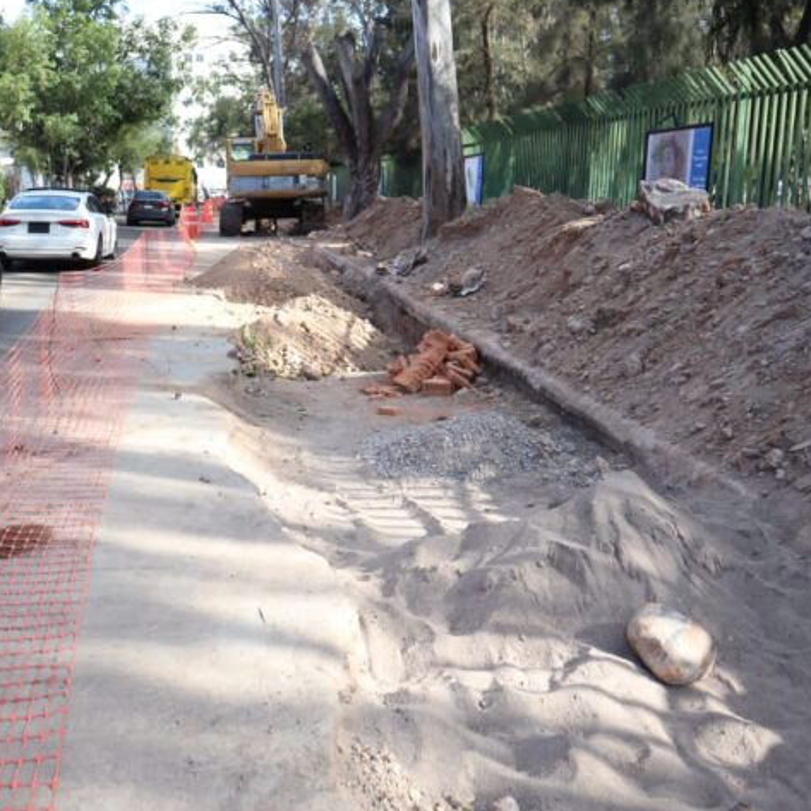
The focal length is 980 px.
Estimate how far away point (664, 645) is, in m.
3.553
